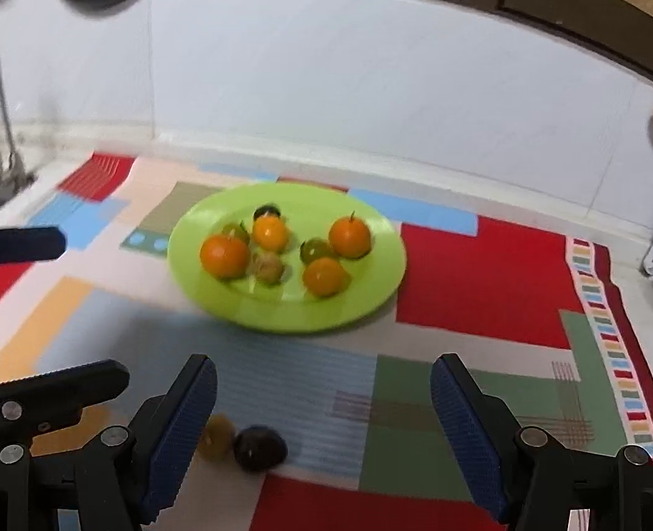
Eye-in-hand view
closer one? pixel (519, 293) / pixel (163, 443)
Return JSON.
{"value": "pixel (163, 443)"}

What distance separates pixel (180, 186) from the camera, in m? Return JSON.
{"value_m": 0.436}

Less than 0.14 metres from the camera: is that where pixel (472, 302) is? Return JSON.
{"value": false}

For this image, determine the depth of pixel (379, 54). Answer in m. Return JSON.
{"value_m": 0.355}

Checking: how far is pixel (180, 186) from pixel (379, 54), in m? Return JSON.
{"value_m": 0.276}

